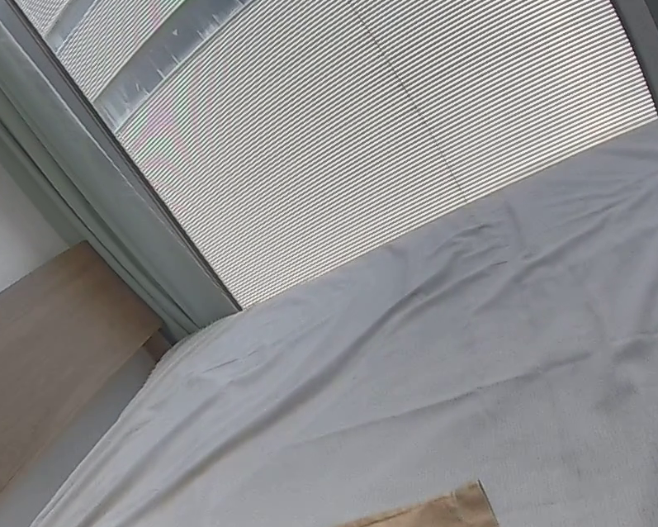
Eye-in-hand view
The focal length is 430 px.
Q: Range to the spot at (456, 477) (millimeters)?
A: 328mm from the camera.
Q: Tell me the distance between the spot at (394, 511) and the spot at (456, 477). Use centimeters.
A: That's roughly 6.2cm.
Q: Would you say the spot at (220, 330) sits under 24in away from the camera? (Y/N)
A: N
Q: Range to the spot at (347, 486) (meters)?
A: Somewhere near 0.383m.
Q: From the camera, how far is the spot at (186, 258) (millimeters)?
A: Estimated at 1285mm.
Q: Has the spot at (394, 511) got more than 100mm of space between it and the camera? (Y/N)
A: Y
